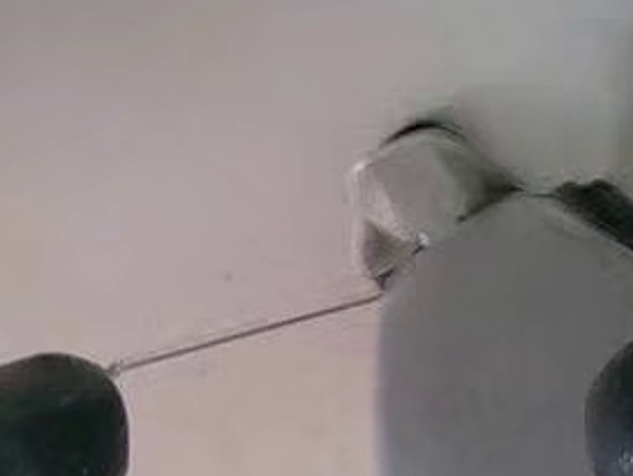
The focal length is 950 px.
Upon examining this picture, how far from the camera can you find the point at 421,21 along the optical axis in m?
0.603

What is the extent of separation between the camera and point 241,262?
62.2 cm

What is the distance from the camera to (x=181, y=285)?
625mm

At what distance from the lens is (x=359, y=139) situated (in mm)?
608

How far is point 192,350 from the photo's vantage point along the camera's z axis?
63.9 centimetres

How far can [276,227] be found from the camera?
61.6 cm

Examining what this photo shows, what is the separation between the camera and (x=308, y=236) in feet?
2.024

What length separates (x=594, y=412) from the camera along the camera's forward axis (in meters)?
0.103

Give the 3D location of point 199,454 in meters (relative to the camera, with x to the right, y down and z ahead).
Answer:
(-0.083, 0.153, 0.652)

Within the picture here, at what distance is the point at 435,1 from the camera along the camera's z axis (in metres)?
0.602
